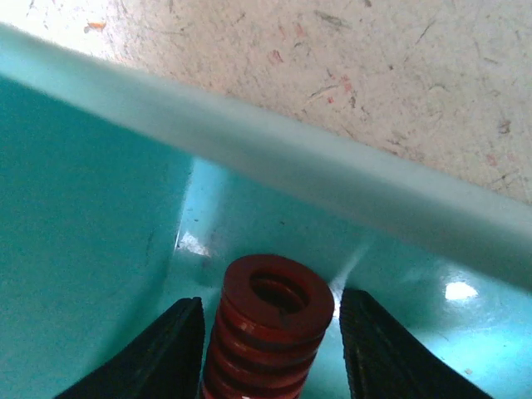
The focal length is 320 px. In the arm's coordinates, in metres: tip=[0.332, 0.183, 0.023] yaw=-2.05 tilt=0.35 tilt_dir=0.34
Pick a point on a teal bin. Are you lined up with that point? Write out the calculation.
Teal bin: at (143, 180)
Where the gripper would land: (266, 309)
Error right in the image ≈ -0.028 m
Error up in the image ≈ 0.041 m
Image right, in the arm's axes = (cos(yaw), sin(yaw)) = (cos(-2.05), sin(-2.05)) = (-0.461, -0.887)
Image up, in the arm's axes = (-sin(yaw), cos(yaw)) = (0.887, -0.461)
Move = error right · image right + error up · image up = -0.028 · (-0.461, -0.887) + 0.041 · (0.887, -0.461) = (0.049, 0.006) m
New position = tip + move = (0.332, 0.183) + (0.049, 0.006) = (0.381, 0.189) m
Length of the move = √(0.049² + 0.006²) = 0.049 m
Lined up (within 0.02 m)? 0.049 ≥ 0.02, so no
